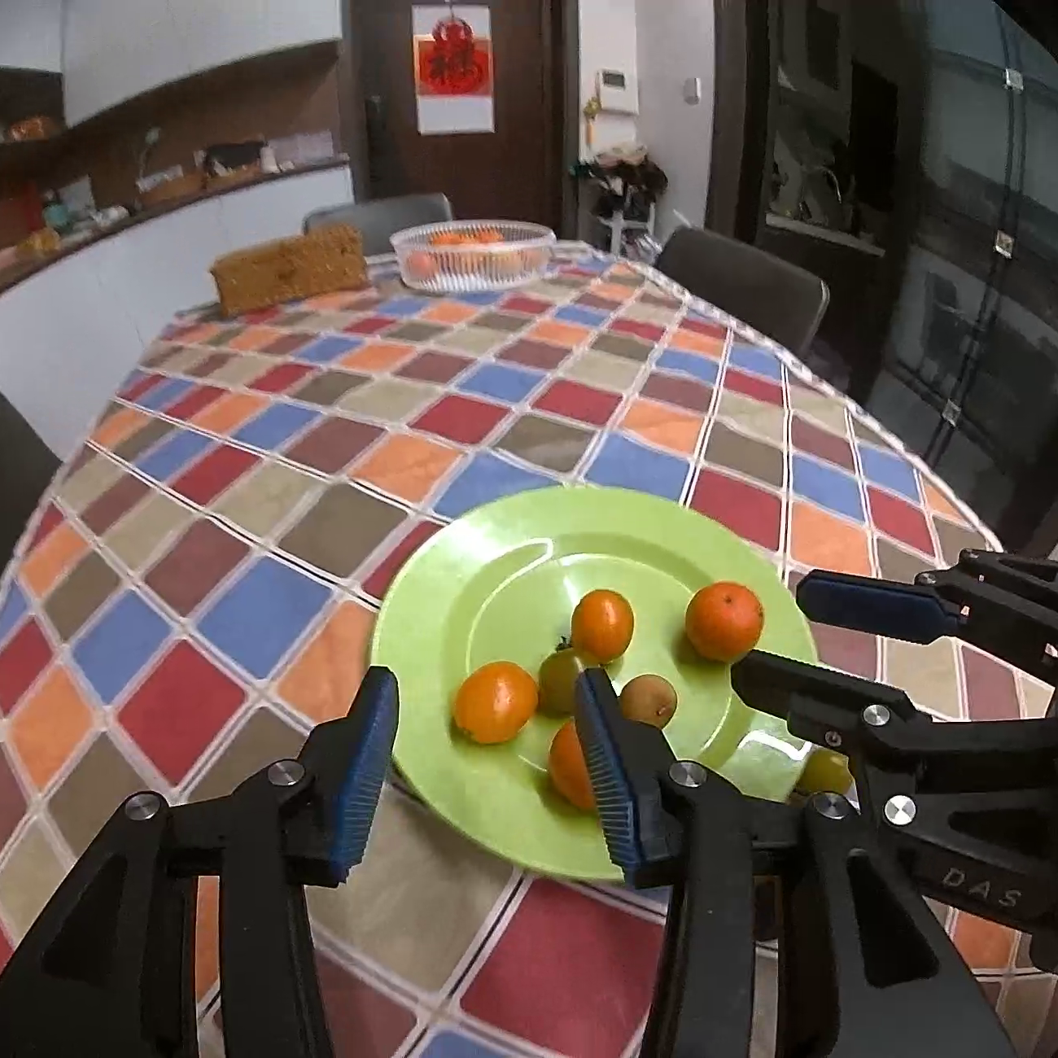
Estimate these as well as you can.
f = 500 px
- Between the oval orange fruit located at 602,615 and the wicker box located at 286,269, which is wider in real life?
- The wicker box.
- which way does the wicker box located at 286,269 need to move to get to the oval orange fruit located at 602,615? left or right?
- Right.
- If you use the wicker box located at 286,269 as a reference, is the green plate located at 493,589 on the left or the right in the photo?
- Right.
- Imagine the robot picked up the wicker box located at 286,269 and placed it at the green plate located at 493,589. Would it have moved the object closer to the camera or farther from the camera?
- Closer.
